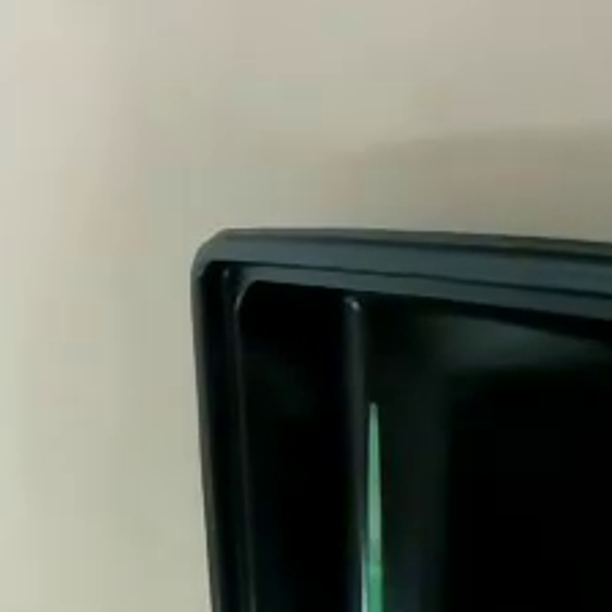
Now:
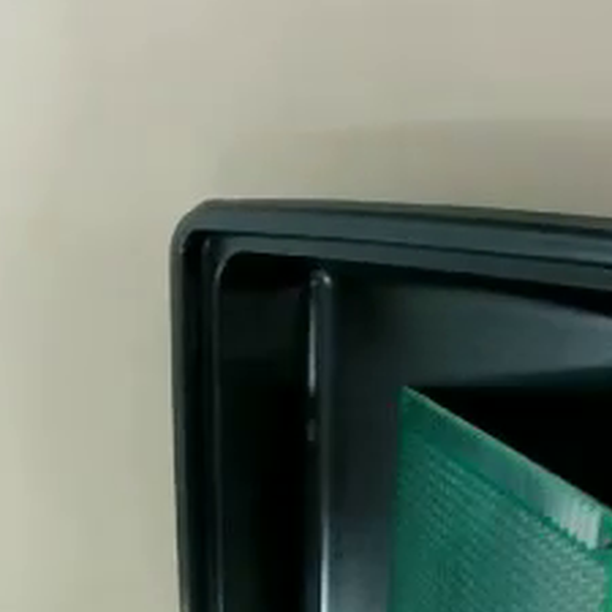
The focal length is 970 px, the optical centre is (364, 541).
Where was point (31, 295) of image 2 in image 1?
[97, 318]
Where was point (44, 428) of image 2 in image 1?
[114, 450]
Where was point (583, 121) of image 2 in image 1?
[596, 131]
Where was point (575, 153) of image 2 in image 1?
[589, 167]
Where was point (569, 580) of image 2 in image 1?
moved
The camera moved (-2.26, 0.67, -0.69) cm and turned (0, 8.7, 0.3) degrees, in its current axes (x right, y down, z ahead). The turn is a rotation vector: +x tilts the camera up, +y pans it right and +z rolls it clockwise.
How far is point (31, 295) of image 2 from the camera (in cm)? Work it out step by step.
Match in image 1: (97, 318)
Lens distortion: too large to triangulate
Depth: about 26.7 cm
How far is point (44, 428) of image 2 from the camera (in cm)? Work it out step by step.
Match in image 1: (114, 450)
Lens distortion: too large to triangulate
Depth: about 27.8 cm
